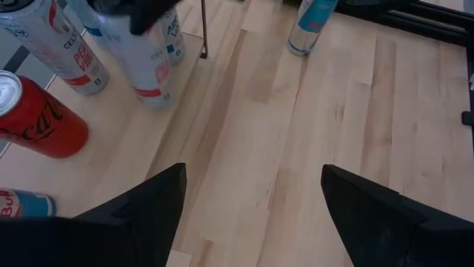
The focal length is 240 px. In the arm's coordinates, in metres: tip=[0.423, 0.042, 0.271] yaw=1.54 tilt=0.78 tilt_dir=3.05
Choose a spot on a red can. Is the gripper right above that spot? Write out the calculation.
Red can: pixel (41, 126)
Spot straight below the gripper: (233, 226)
Offset right in the picture ≈ -0.215 m
Offset up in the picture ≈ 0.086 m
Picture right, in the arm's axes = (cos(yaw), sin(yaw)) = (cos(1.54), sin(1.54)) = (0.031, 1.000)
Picture up, in the arm's axes = (-sin(yaw), cos(yaw)) = (-1.000, 0.031)
Move = offset right × picture right + offset up × picture up = -0.215 × (0.031, 1.000) + 0.086 × (-1.000, 0.031) = (-0.093, -0.212) m
Target = tip + move = (0.423, 0.042) + (-0.093, -0.212) = (0.330, -0.170) m
Distance to move = √((-0.093)² + (-0.212)²) = 0.232 m
Lined up (within 0.02 m)? 0.232 ≥ 0.02, so no
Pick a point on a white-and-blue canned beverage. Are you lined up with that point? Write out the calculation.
White-and-blue canned beverage: pixel (315, 11)
Spot straight below the gripper: (233, 226)
Offset right in the picture ≈ 0.118 m
Offset up in the picture ≈ 0.306 m
Picture right, in the arm's axes = (cos(yaw), sin(yaw)) = (cos(1.54), sin(1.54)) = (0.031, 1.000)
Picture up, in the arm's axes = (-sin(yaw), cos(yaw)) = (-1.000, 0.031)
Move = offset right × picture right + offset up × picture up = 0.118 × (0.031, 1.000) + 0.306 × (-1.000, 0.031) = (-0.302, 0.127) m
Target = tip + move = (0.423, 0.042) + (-0.302, 0.127) = (0.121, 0.169) m
Distance to move = √((-0.302)² + 0.127²) = 0.328 m
Lined up (within 0.02 m)? 0.328 ≥ 0.02, so no
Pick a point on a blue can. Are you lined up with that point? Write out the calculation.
Blue can: pixel (22, 203)
Spot straight below the gripper: (233, 226)
Offset right in the picture ≈ -0.233 m
Offset up in the picture ≈ 0.012 m
Picture right, in the arm's axes = (cos(yaw), sin(yaw)) = (cos(1.54), sin(1.54)) = (0.031, 1.000)
Picture up, in the arm's axes = (-sin(yaw), cos(yaw)) = (-1.000, 0.031)
Move = offset right × picture right + offset up × picture up = -0.233 × (0.031, 1.000) + 0.012 × (-1.000, 0.031) = (-0.019, -0.233) m
Target = tip + move = (0.423, 0.042) + (-0.019, -0.233) = (0.404, -0.191) m
Distance to move = √((-0.019)² + (-0.233)²) = 0.234 m
Lined up (within 0.02 m)? 0.234 ≥ 0.02, so no
